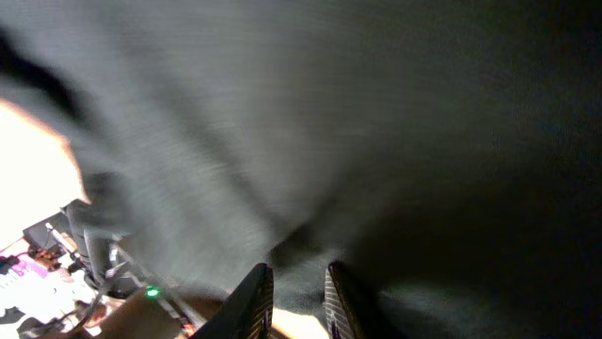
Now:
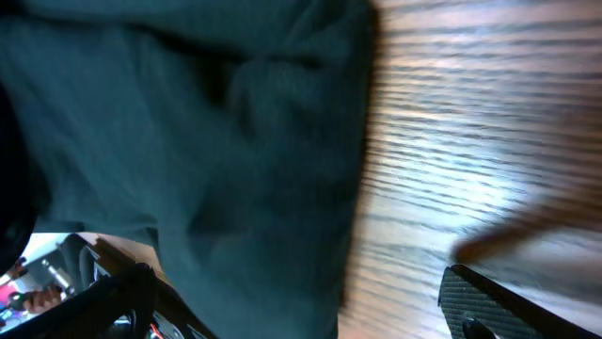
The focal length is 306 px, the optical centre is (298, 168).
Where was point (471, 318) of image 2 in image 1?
on the gripper
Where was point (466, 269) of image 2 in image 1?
on the gripper
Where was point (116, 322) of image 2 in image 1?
on the gripper
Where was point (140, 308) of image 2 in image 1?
on the gripper
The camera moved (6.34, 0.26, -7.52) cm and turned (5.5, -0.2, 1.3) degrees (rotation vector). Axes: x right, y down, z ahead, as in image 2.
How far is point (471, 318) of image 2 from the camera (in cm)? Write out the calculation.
Same point in image 1: it moves with the camera, so can't triangulate
Depth ≈ 8.0 cm
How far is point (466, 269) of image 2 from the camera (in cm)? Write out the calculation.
Same point in image 1: it moves with the camera, so can't triangulate
Depth ≈ 8.6 cm
